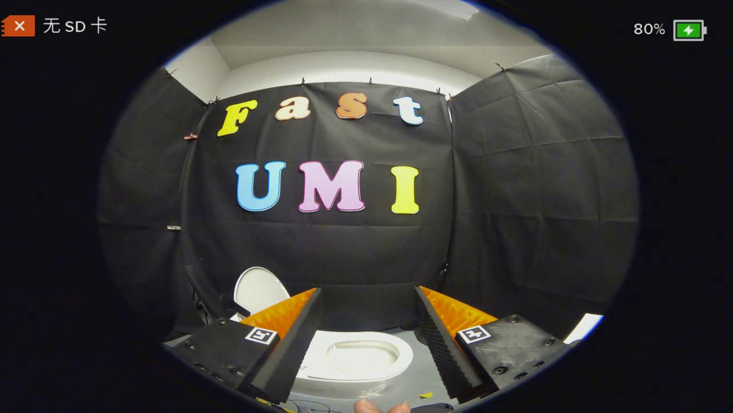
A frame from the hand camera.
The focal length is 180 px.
How far do you reckon point (288, 276) is from point (433, 176)? Use centimetres. Number only.
112.5

What's the z-distance of point (398, 92) from the camera? Use centimetres. Number only.
108.4

Quick one: depth of point (433, 176)? Use centimetres. Number only.
108.5

dist point (273, 213) to point (405, 264)? Use centimetres. Number only.
85.6

